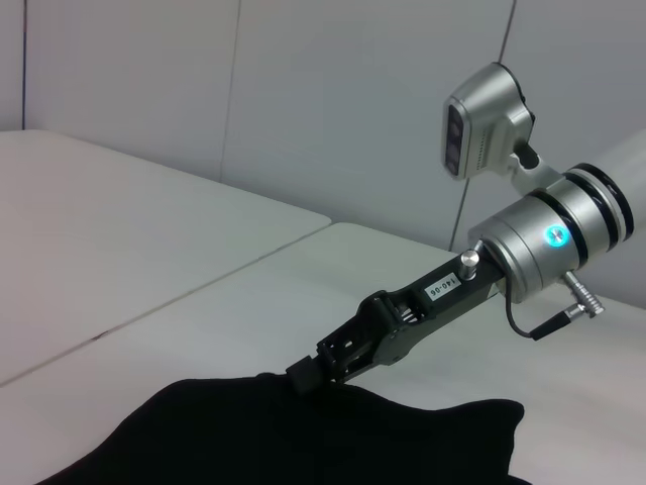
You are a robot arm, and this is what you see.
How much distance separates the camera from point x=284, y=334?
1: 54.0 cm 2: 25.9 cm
1

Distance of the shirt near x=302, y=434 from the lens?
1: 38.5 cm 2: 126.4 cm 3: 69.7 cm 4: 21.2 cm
1

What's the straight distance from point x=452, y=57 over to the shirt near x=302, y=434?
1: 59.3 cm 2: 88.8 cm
1

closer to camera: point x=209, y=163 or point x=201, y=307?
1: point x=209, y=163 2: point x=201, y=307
2

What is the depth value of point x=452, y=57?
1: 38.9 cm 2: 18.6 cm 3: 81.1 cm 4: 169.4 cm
3

